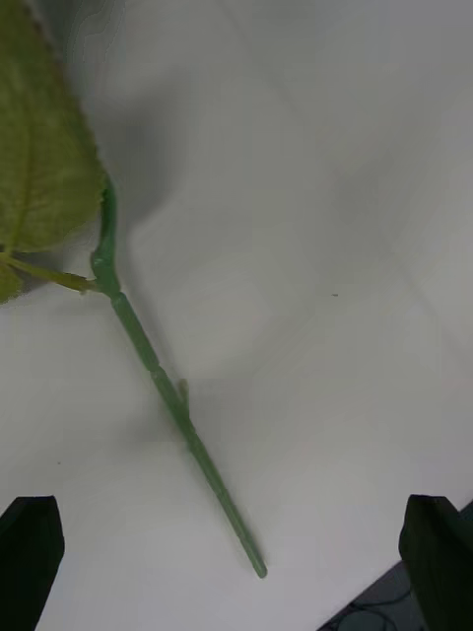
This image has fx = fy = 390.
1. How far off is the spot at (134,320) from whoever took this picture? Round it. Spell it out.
five inches
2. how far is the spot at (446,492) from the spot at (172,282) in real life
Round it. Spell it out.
eight inches
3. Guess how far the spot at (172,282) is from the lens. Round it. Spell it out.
five inches
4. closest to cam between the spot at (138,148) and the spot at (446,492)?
the spot at (138,148)
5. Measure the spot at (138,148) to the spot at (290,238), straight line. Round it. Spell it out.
two inches
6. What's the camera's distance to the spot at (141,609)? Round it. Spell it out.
seven inches
